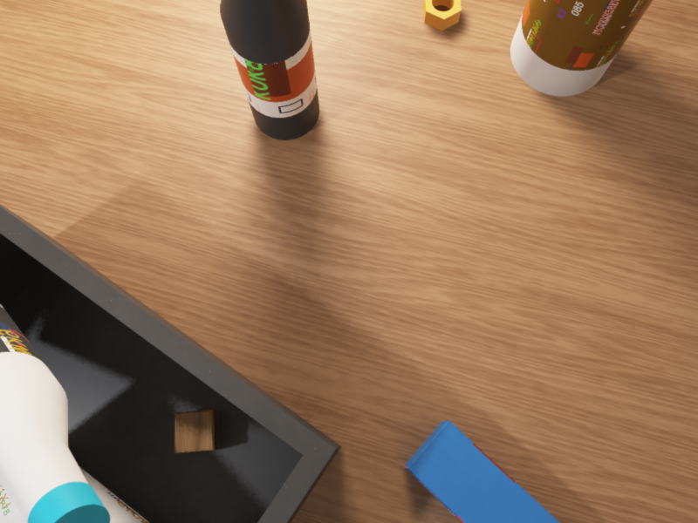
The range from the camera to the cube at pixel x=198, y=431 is 0.444 meters.
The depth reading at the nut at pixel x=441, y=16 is 0.556 meters.
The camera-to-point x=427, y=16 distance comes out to 0.565 meters.
